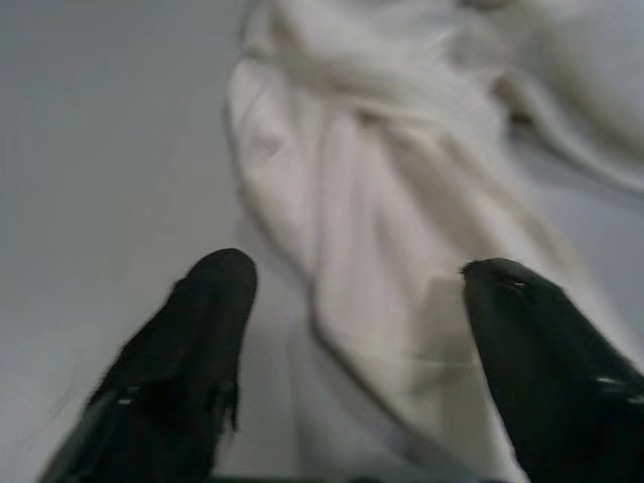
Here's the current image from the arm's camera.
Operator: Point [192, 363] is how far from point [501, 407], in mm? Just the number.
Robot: 60
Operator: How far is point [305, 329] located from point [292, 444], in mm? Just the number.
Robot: 33
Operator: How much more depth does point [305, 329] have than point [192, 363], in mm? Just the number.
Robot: 66
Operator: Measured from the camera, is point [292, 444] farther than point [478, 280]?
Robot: Yes
